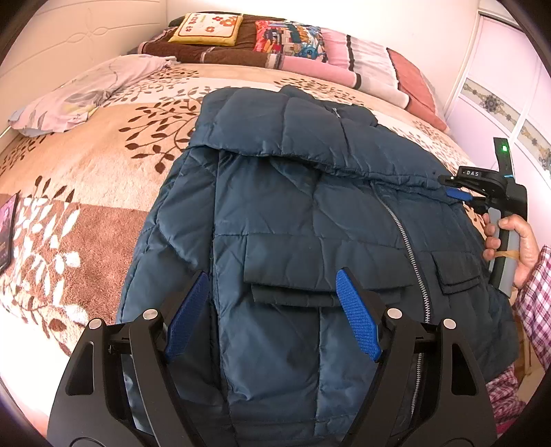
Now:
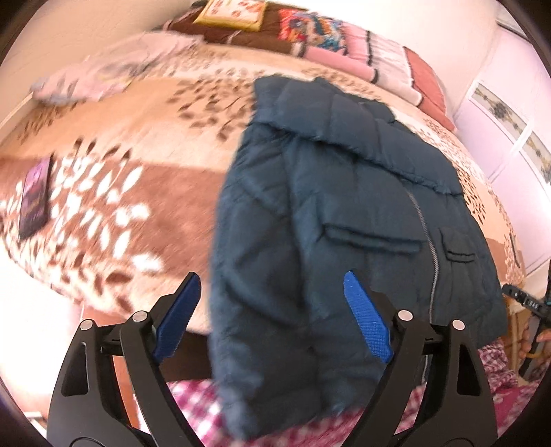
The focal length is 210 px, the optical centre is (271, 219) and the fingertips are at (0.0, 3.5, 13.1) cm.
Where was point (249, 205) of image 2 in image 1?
[157, 256]
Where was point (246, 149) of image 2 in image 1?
[174, 182]
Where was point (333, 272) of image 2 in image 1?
[257, 345]
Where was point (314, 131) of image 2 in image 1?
[260, 145]
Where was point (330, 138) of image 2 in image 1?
[282, 150]
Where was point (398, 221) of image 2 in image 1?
[370, 254]
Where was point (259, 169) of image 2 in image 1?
[179, 207]
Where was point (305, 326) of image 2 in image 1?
[221, 406]
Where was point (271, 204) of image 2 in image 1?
[183, 254]
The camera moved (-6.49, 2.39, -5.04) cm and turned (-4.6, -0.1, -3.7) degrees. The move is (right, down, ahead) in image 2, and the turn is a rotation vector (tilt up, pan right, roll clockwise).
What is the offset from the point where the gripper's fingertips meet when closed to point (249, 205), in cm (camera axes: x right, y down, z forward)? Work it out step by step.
Match in image 1: (157, 256)
Lens distortion: too large to triangulate
Estimated depth ≈ 18.8 cm
Right of the camera = (x - centre x) · depth / focal length = (249 - 271) · 18.8 / 210 = -2.0 cm
Down from the camera = (y - centre y) · depth / focal length = (205 - 219) · 18.8 / 210 = -1.3 cm
Offset = (right, down, depth) - fingertips = (-2.0, -1.3, 18.8) - (0.0, 3.5, 13.1) = (-2.0, -4.8, 5.7) cm
If I closed now, would that point be between the fingertips? no
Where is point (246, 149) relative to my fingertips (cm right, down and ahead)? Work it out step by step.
Match in image 1: (174, 182)
Lens distortion: too large to triangulate
Estimated depth ≈ 23.5 cm
Right of the camera ≈ -3.0 cm
Down from the camera ≈ -8.1 cm
Offset = (right, down, depth) - fingertips = (-3.0, -8.1, 23.5) - (0.0, 3.5, 13.1) = (-3.0, -11.6, 10.4) cm
If I closed now, would that point be between the fingertips? no
